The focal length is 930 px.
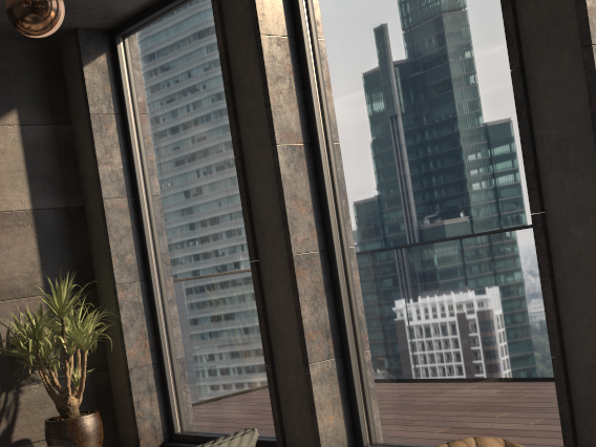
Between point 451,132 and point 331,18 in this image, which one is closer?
point 451,132

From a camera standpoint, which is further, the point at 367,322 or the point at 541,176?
the point at 367,322

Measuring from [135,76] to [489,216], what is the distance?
315cm

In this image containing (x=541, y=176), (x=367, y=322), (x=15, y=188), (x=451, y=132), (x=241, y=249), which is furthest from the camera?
(x=15, y=188)

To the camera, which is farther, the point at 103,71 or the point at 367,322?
the point at 103,71

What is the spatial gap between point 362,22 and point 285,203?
102cm

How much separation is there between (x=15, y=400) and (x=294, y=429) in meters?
2.16

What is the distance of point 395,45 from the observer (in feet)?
15.6

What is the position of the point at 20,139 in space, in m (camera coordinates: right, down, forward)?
(-1.93, -0.59, 6.49)

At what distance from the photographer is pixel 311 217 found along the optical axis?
202 inches

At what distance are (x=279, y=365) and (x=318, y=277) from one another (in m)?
0.56

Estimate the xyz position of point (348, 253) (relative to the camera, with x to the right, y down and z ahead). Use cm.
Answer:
(28, 17, 511)

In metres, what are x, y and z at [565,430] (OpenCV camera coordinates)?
(1.11, 0.86, 3.81)

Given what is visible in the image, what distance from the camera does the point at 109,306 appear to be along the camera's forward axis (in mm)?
6595

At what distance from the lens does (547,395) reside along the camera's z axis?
4.22 meters

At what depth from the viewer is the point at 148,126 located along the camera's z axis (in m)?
6.51

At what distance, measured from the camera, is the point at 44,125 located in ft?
21.8

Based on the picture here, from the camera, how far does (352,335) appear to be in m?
5.14

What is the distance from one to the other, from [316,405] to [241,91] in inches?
70.9

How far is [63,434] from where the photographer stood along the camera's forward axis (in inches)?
231

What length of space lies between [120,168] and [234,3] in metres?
1.81

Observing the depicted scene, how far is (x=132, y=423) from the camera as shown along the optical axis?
6.49 meters

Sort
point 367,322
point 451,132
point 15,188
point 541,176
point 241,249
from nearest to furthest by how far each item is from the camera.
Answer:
point 541,176
point 451,132
point 367,322
point 241,249
point 15,188
